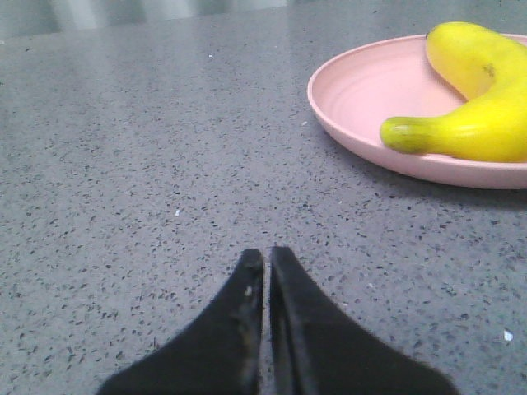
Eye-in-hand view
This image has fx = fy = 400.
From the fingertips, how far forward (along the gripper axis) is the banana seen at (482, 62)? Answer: I'd say 0.161 metres.
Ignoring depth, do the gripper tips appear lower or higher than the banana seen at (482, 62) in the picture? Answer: In the picture, the gripper tips appear lower than the banana seen at (482, 62).
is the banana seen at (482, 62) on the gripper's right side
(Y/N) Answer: Y.
